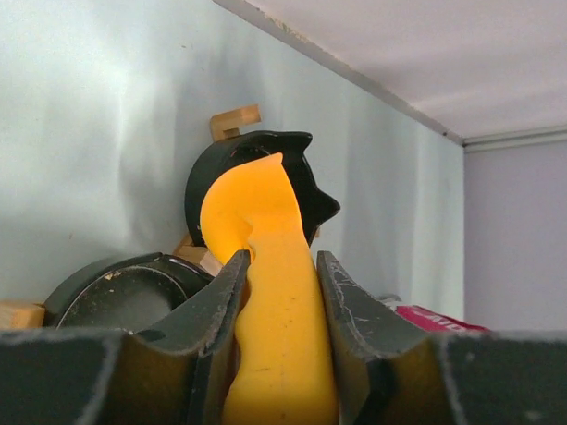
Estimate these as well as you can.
- depth separation the spot at x=272, y=74 to the spot at x=501, y=330: 436 mm.
- farther target (the orange scoop near x=268, y=293, the spot at x=487, y=303): The spot at x=487, y=303.
- depth of the spot at x=384, y=318: 84 mm.
- camera depth of the spot at x=105, y=147: 292 mm.
- the spot at x=221, y=130 depth estimate: 353 mm.
- the spot at x=119, y=294 distance from viewpoint: 273 mm.
